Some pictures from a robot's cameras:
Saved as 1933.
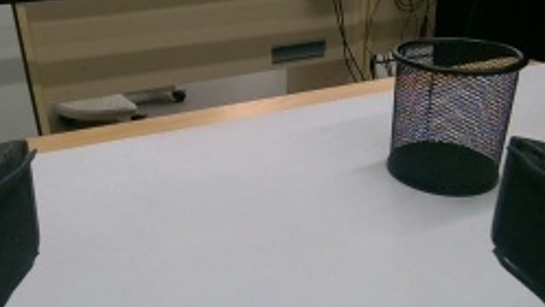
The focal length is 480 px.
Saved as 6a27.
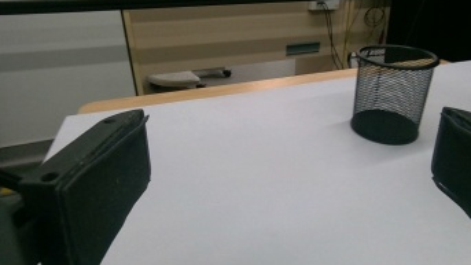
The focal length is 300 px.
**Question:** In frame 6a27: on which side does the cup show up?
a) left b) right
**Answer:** b)

